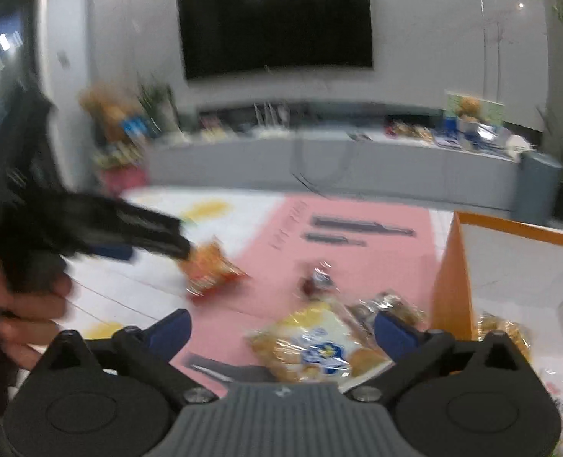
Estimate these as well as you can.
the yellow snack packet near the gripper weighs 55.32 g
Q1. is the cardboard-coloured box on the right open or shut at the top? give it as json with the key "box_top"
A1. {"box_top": "open"}

Q2. Give the depth of the point at (x=434, y=161) relative to the camera. In m, please.
A2. 1.28 metres

Q3. How far is the point at (x=489, y=95) from me, looking through this camera (m)?
A3. 1.19 metres

Q4. From where the camera stands, is the point at (x=185, y=90) or the spot at (x=452, y=277) closer?
A4. The spot at (x=452, y=277)

Q5. which of the point at (x=186, y=355) and the point at (x=447, y=198) does the camera see from farther away
A5. The point at (x=447, y=198)

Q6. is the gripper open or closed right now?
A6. open

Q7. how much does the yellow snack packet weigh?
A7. 55.32 g

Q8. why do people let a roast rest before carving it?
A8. resting lets the juices settle back into the meat so less runs out when you cut it.

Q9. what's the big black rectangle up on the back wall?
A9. a tv or screen

